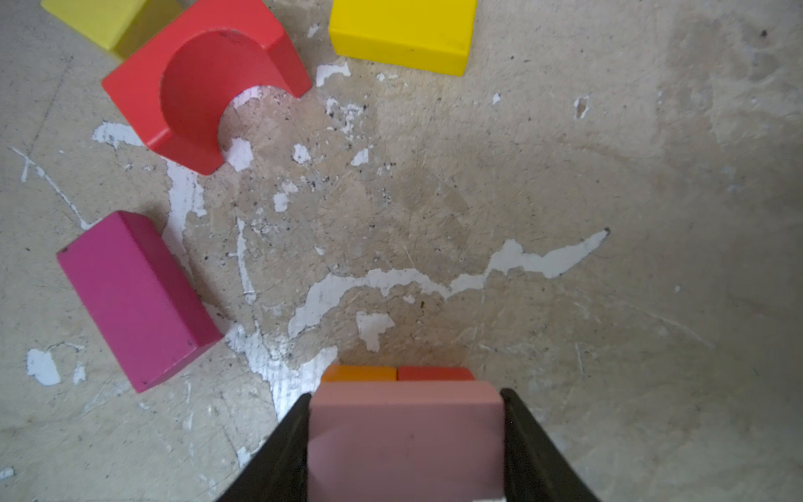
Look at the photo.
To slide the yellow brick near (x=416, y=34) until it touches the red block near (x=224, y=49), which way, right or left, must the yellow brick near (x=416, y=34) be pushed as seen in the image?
left
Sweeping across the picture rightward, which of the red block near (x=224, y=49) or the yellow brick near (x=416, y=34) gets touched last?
the yellow brick
